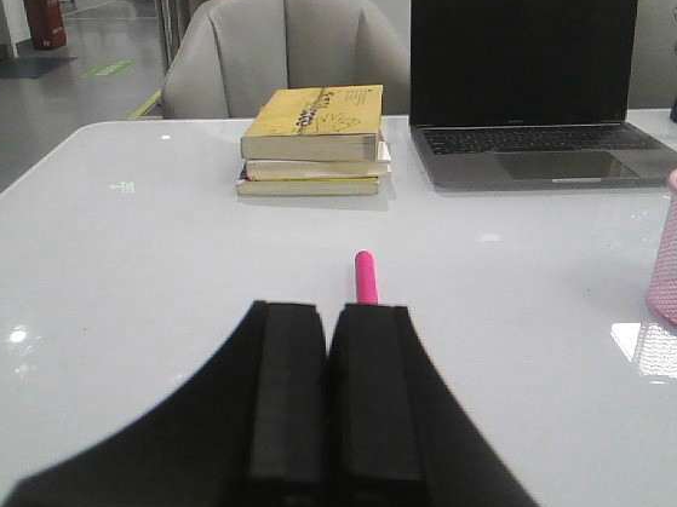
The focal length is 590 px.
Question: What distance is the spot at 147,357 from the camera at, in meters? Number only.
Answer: 0.40

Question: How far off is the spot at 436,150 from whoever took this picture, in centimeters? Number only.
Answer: 73

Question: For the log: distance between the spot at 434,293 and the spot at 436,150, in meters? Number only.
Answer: 0.31

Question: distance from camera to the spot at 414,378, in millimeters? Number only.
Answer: 92

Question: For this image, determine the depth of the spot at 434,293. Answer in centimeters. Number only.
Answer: 47

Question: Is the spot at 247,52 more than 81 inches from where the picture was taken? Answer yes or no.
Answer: no

